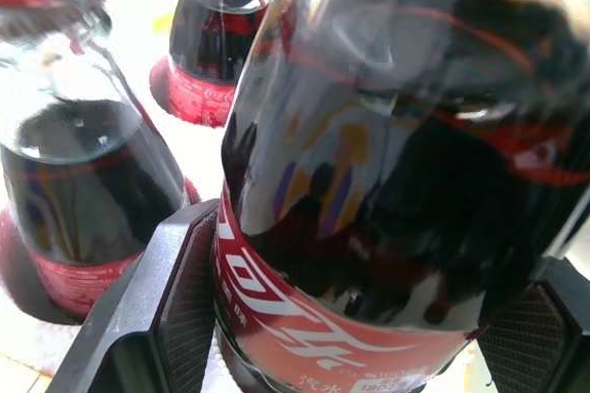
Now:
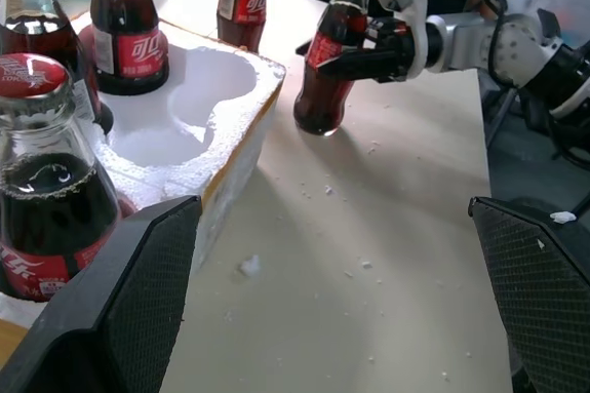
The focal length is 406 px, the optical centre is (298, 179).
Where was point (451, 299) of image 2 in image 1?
out of view
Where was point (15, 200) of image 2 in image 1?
moved
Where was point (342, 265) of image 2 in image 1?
hidden
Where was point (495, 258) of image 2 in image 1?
on the gripper
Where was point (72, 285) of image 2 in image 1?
on the gripper
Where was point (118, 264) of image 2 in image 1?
on the gripper
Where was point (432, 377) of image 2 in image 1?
out of view
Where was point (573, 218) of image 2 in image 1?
on the gripper
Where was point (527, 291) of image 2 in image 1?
on the gripper
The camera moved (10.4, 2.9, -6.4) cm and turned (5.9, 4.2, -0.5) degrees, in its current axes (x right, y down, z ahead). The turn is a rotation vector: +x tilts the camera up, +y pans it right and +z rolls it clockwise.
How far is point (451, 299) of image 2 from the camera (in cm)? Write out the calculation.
Match in image 1: out of view, so can't triangulate
Depth ≈ 32.6 cm
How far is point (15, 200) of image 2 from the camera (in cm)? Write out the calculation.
Match in image 1: it moved, so can't triangulate
Depth ≈ 14.1 cm
